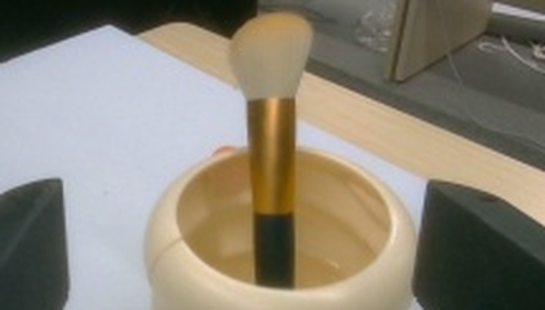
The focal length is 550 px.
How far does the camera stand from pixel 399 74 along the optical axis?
73.22 inches

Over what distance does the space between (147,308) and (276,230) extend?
107mm

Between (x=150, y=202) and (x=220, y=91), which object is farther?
(x=220, y=91)

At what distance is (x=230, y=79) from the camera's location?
529mm

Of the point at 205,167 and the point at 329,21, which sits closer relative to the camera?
the point at 205,167

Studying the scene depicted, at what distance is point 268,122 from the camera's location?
0.217 metres

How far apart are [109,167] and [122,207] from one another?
46 millimetres

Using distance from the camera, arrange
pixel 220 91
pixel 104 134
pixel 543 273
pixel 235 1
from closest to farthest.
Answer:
pixel 543 273 → pixel 104 134 → pixel 220 91 → pixel 235 1

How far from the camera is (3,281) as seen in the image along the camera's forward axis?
2.63 inches

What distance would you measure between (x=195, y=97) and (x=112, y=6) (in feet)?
1.966

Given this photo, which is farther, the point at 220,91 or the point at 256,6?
the point at 256,6

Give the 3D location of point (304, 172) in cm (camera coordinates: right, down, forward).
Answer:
(1.3, 0.8, 24.4)

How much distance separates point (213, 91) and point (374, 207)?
0.274 metres

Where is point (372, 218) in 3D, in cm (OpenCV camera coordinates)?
(3.9, 2.6, 22.7)

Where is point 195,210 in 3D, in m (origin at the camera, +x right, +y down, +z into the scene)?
(-0.034, 0.024, 0.233)

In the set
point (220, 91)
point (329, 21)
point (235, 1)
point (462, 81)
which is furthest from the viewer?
point (329, 21)

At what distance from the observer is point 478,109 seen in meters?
1.769

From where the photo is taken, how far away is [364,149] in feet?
1.352

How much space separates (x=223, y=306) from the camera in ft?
0.562

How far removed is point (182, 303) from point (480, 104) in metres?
1.755

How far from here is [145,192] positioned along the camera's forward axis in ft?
1.175

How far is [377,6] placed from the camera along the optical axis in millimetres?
2356

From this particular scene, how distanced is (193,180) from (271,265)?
4.6cm
